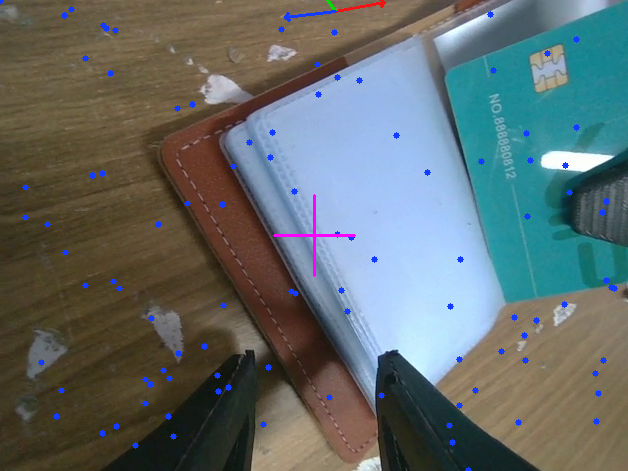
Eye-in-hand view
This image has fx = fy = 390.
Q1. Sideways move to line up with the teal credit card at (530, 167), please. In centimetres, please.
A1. 6.7 cm to the right

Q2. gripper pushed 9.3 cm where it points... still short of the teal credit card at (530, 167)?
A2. No

